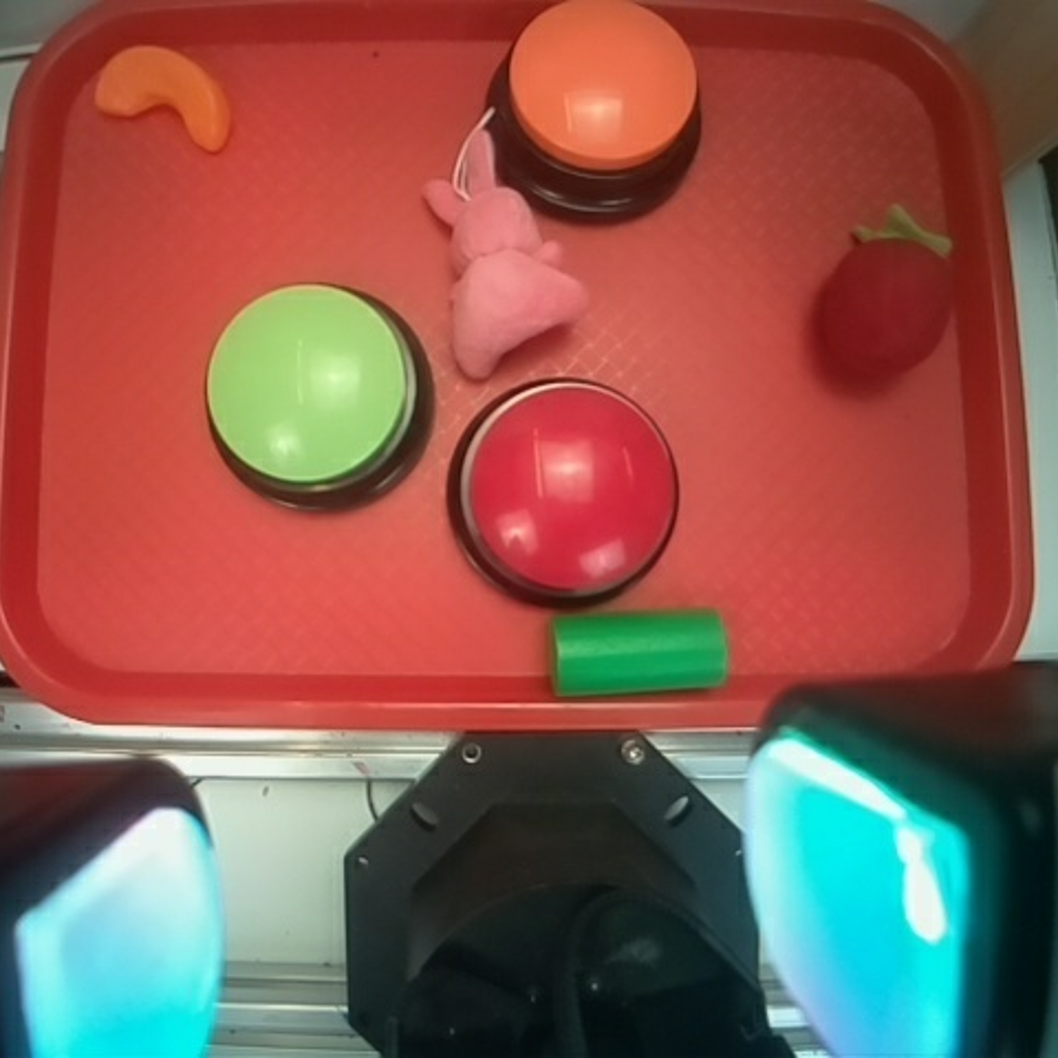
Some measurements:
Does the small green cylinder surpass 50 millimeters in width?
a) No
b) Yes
a)
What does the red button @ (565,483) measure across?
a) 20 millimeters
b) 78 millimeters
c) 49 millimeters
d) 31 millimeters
b)
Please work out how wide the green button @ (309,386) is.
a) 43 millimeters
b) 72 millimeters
b)
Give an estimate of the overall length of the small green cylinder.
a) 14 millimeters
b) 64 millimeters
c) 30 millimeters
b)
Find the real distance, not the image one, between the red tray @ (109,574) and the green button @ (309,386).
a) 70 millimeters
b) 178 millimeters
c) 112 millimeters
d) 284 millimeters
c)
